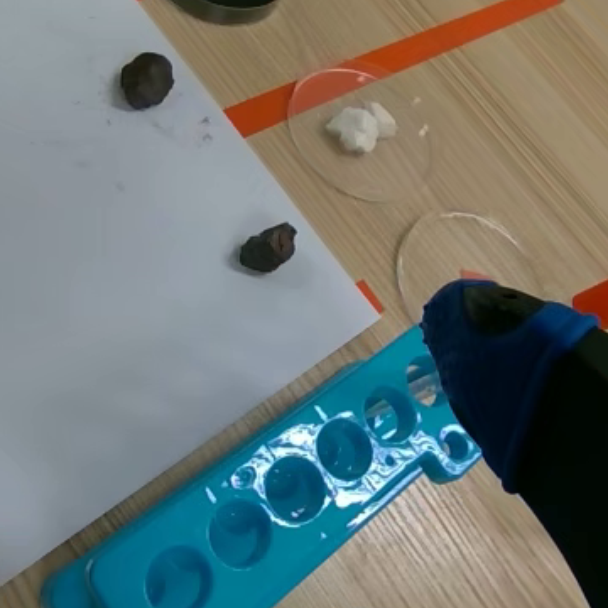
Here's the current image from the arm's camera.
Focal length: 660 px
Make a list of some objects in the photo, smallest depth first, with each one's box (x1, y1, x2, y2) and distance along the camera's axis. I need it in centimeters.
- dark brown rock: [238, 223, 297, 274]; 30.9 cm
- dark brown rock: [120, 52, 174, 110]; 32.7 cm
- white cotton piece: [326, 106, 378, 154]; 36.4 cm
- clear petri dish: [397, 211, 544, 323]; 36.5 cm
- white cotton piece: [366, 101, 397, 138]; 37.6 cm
- clear petri dish: [287, 62, 434, 203]; 38.0 cm

